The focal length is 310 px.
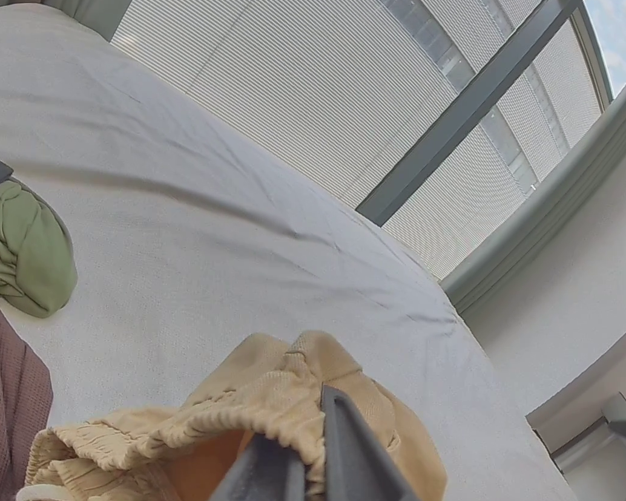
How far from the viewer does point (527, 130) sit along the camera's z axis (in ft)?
4.72

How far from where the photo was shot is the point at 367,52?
3.697ft

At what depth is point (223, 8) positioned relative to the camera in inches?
35.48

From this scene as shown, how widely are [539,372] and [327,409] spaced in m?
2.10

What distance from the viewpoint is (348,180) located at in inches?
58.32

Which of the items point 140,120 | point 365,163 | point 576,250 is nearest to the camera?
point 140,120

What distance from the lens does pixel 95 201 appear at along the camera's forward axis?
0.34m

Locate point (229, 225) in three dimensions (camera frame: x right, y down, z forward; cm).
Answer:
(-14.7, -4.3, 53.7)

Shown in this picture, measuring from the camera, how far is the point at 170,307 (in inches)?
12.88

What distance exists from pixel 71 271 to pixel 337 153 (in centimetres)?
127.5

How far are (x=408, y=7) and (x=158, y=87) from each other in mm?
1030

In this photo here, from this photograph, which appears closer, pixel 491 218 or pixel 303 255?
pixel 303 255

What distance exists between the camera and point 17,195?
0.21 metres

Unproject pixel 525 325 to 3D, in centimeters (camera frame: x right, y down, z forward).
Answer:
(131.1, 48.3, 171.0)

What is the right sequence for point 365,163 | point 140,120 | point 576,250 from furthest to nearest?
1. point 576,250
2. point 365,163
3. point 140,120

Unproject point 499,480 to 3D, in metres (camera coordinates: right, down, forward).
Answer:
(0.372, 0.466, 0.492)

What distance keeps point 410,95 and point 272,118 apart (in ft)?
2.08

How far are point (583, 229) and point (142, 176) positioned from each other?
7.579 ft

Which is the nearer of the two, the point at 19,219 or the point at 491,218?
the point at 19,219

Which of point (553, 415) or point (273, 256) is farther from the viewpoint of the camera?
point (553, 415)

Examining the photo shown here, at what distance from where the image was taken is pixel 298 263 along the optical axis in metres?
0.62

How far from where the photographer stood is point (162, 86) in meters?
0.82

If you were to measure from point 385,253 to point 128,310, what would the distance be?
1001 mm
